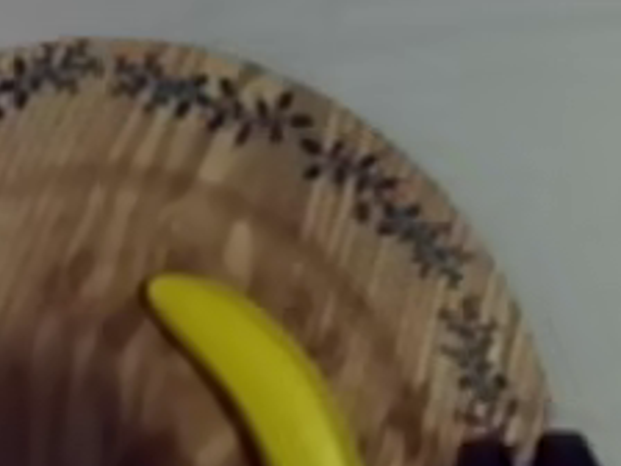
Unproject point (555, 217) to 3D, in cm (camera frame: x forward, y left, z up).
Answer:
(47.5, -11.0, 0.7)

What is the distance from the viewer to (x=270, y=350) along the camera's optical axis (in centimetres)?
41.7

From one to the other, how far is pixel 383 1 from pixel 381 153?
0.077 m

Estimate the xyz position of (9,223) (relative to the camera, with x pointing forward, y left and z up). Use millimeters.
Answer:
(435, 125, 2)

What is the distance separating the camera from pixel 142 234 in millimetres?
447

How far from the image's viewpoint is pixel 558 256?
0.469 meters

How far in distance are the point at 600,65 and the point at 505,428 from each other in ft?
0.609

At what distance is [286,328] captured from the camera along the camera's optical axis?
0.447 metres

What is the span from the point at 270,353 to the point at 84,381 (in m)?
0.079

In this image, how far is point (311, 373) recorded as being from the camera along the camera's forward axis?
0.419 meters

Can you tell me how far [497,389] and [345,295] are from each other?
0.075 meters

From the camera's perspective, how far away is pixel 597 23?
0.511 m

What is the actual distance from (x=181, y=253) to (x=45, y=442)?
0.319 ft

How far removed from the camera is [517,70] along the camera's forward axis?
49.7 cm

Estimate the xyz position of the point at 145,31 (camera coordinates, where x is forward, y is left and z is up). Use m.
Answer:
(0.468, 0.074, 0.087)

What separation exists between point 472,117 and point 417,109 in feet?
0.086

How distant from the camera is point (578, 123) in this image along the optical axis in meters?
0.493

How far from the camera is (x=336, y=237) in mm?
460
